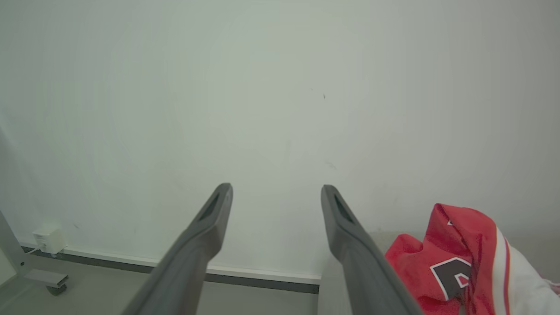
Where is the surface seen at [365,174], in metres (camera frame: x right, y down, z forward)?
(0.204, 0.042, 0.543)

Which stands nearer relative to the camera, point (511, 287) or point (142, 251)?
point (511, 287)

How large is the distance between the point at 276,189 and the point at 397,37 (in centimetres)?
42.5

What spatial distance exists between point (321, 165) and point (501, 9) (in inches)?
17.59

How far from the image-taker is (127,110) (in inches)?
23.46

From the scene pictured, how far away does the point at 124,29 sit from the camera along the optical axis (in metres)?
0.532

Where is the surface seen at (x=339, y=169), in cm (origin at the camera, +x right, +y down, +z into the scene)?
(14.4, 2.9, 54.9)

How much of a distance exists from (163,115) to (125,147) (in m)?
0.169

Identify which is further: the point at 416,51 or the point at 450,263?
the point at 416,51

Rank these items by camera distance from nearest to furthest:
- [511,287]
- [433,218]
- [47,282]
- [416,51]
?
1. [511,287]
2. [433,218]
3. [416,51]
4. [47,282]

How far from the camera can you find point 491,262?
215 millimetres

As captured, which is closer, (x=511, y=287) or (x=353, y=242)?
(x=353, y=242)

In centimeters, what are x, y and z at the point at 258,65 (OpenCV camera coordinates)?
(-5.0, -20.1, 50.8)

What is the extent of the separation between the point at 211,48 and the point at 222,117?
5.96 inches

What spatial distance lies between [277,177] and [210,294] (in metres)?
0.471

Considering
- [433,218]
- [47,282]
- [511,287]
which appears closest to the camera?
[511,287]

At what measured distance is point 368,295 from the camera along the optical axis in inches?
2.32

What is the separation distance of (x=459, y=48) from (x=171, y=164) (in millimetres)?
714

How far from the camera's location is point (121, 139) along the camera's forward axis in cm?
62.7

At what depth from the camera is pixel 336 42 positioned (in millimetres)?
469

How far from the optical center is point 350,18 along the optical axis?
1.487 feet

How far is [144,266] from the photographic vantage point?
77.5 centimetres

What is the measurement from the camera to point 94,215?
0.741m
